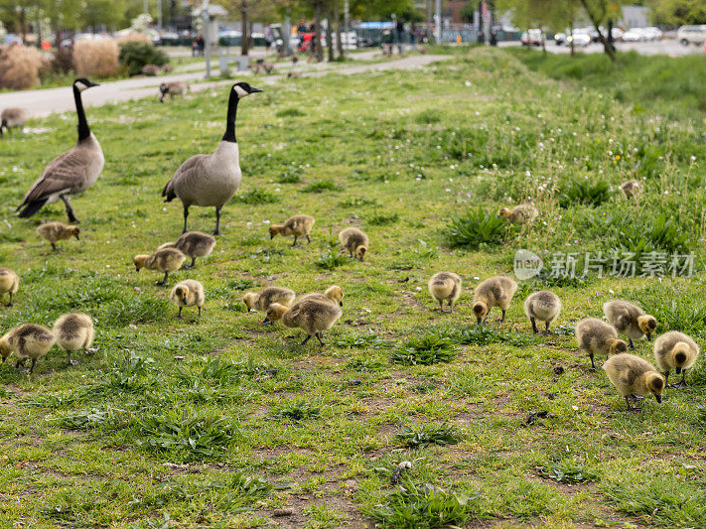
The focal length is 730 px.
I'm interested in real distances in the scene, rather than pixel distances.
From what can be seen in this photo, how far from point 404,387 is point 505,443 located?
1174mm

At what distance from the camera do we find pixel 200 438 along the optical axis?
17.0 feet

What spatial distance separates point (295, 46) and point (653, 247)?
7024 cm

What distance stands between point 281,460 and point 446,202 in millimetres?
7926

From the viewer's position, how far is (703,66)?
30.3 metres

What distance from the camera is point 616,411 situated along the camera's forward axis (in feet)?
18.3

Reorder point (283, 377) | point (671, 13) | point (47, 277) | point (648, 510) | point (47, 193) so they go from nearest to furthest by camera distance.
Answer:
point (648, 510), point (283, 377), point (47, 277), point (47, 193), point (671, 13)

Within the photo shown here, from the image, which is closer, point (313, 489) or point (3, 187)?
point (313, 489)

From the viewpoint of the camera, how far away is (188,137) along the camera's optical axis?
64.5 feet

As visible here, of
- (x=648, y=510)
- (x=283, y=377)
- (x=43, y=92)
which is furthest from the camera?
(x=43, y=92)

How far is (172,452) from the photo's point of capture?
5070mm

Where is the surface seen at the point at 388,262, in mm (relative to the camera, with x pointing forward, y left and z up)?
(9552, -468, 26)

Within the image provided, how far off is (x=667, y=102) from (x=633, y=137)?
11.7 metres

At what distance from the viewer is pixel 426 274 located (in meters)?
9.06

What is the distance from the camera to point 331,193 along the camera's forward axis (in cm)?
1338

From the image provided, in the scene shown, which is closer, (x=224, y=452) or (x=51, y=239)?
(x=224, y=452)

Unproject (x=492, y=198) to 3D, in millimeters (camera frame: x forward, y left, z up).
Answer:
(11772, -2239, 1057)

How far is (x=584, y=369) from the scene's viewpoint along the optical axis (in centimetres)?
636

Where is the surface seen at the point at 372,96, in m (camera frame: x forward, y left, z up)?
(27.38, -0.74, 6.32)

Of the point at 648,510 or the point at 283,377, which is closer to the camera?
the point at 648,510

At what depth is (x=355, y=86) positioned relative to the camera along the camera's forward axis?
31902mm

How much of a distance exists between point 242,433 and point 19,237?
24.9 feet

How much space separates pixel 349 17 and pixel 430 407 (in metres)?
66.5
